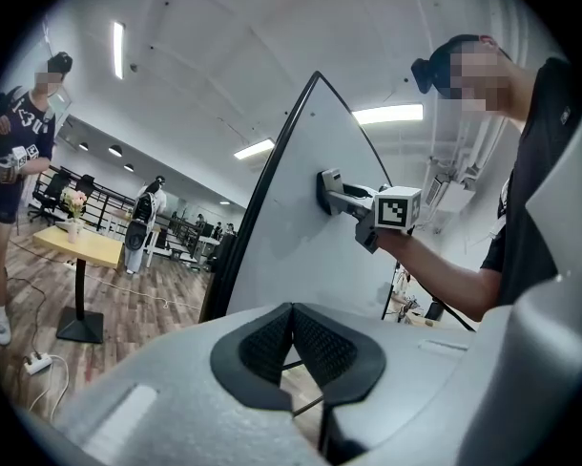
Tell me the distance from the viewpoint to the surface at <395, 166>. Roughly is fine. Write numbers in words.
Two hundred fifty-nine centimetres
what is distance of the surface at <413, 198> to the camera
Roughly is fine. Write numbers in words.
Twenty centimetres
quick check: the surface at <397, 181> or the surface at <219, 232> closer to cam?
The surface at <397, 181>
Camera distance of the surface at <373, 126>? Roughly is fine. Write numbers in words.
Two hundred five centimetres
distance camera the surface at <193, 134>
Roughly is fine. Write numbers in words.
Two hundred eighty-five centimetres
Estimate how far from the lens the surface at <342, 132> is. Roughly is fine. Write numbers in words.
Forty-three centimetres
